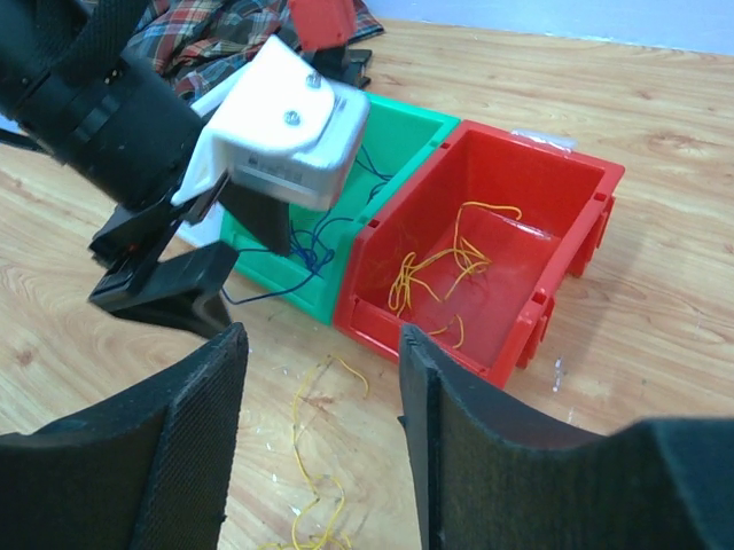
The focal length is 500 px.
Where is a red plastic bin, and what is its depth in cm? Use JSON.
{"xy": [489, 166], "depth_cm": 37.7}
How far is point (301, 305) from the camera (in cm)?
35.4
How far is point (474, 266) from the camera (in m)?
0.376
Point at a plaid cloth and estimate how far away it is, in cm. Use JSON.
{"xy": [201, 37], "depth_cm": 64.4}
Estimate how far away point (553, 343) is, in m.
0.334
